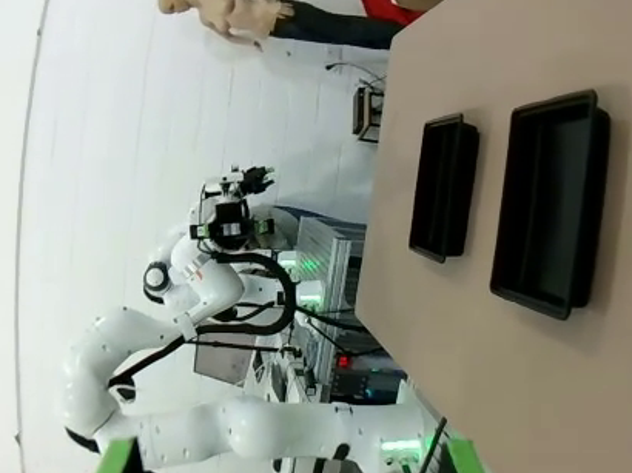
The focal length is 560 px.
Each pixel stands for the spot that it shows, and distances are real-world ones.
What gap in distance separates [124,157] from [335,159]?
1431 mm

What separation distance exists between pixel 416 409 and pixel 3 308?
3490mm

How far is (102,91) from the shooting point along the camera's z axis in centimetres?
347.5

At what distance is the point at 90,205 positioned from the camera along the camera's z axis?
355.5 cm

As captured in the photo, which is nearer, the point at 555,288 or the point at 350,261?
the point at 555,288

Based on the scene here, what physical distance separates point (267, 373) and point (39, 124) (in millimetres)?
2306

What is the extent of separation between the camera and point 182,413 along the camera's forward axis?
38.56 inches

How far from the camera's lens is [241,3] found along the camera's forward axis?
306.0cm

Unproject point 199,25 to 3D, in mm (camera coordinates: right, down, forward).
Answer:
(-765, -1447, 3506)

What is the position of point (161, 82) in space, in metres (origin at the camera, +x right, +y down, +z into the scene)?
(-1.024, -1.054, 3.521)

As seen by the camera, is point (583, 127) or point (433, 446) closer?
point (583, 127)

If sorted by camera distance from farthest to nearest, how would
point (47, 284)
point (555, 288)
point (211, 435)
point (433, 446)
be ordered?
1. point (47, 284)
2. point (211, 435)
3. point (433, 446)
4. point (555, 288)

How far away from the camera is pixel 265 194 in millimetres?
3713

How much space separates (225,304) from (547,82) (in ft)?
2.64

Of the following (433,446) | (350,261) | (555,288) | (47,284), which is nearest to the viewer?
(555,288)

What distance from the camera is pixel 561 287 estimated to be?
46.5 centimetres

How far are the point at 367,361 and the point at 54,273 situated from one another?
2.43 metres

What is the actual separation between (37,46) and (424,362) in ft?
11.95

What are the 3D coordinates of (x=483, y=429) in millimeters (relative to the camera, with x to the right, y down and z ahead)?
(189, 210, 567)

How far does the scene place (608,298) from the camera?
40.4cm

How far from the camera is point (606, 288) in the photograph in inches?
16.06

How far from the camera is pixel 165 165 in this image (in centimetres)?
359.3

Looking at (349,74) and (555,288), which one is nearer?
(555,288)
